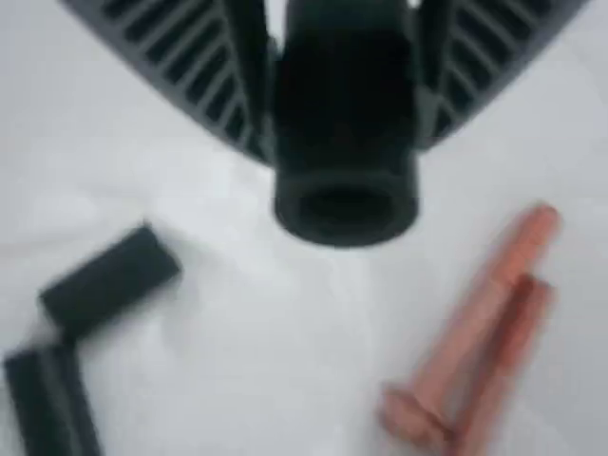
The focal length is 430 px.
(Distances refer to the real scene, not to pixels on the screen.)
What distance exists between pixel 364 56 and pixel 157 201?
0.219 meters

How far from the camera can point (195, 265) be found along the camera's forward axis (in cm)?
28.1

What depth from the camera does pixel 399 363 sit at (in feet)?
0.858

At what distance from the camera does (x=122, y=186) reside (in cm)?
28.1

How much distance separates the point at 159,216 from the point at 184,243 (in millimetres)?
24

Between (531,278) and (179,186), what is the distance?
212 mm

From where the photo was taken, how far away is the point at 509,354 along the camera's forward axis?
23.8cm

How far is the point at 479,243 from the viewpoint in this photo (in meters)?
0.241

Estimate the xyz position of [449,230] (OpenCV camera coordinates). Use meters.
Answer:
(0.085, 0.005, 0.244)

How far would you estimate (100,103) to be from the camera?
0.274 meters

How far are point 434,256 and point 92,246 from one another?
22.2 cm

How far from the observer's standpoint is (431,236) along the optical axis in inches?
9.70

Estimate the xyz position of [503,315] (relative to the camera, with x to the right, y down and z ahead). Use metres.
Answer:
(0.115, 0.053, 0.242)

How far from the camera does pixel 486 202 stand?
0.777 ft
